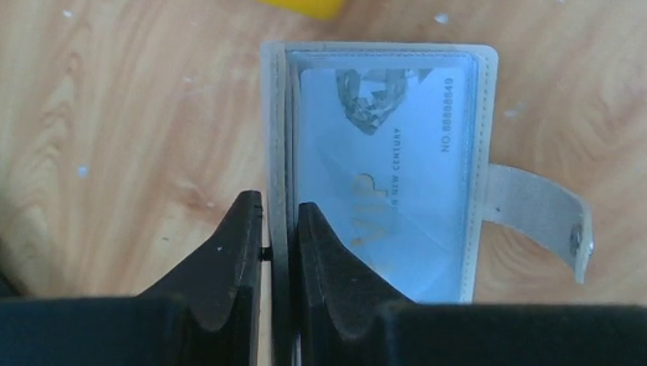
Between the holder at (380,165) and the spot at (132,19), which is at greater depth?
My answer is the spot at (132,19).
For this photo, is the spot at (637,262) or the spot at (330,285) closer to the camera?
The spot at (330,285) is in front.
the camera and the spot at (625,168) less than 300 millimetres apart?
yes
